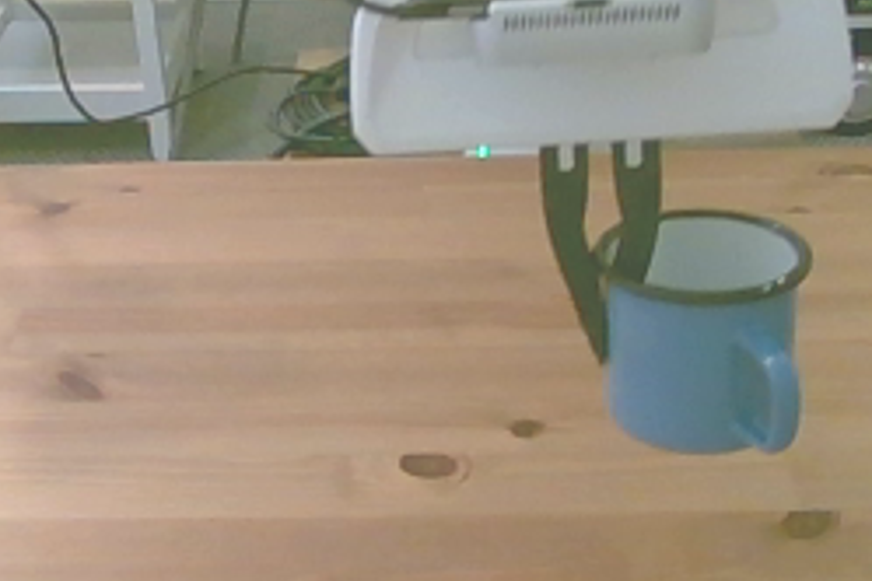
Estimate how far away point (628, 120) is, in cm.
54.5
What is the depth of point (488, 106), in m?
0.552
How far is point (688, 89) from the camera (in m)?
0.538
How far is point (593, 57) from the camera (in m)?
0.540
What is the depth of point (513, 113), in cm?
55.1
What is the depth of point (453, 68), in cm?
55.0
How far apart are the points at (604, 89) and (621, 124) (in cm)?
1.6
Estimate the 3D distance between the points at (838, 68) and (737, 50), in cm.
3.9
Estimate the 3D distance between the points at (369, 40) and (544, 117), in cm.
7.6
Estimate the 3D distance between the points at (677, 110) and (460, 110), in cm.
8.6
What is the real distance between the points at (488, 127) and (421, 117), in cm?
2.7
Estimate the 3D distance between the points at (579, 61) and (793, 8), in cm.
8.2
